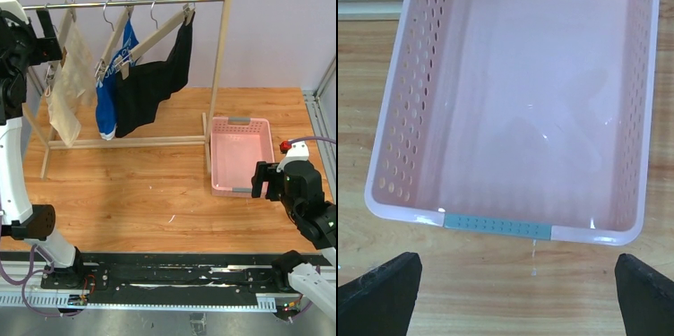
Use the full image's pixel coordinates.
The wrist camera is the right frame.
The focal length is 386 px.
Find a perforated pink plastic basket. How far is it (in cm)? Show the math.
Pixel: (384, 151)
Edge pixels: (383, 104), (651, 123)
Span in pixels = √((651 - 383)² + (123 - 104)²) = 269 px
Actual span ≈ 20.8 cm
Distance = focal length × actual span / span in pixels = 386 × 20.8 / 269 = 29.8 cm
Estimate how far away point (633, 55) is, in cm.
36.0
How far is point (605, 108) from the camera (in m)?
0.379
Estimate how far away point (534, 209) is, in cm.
36.5
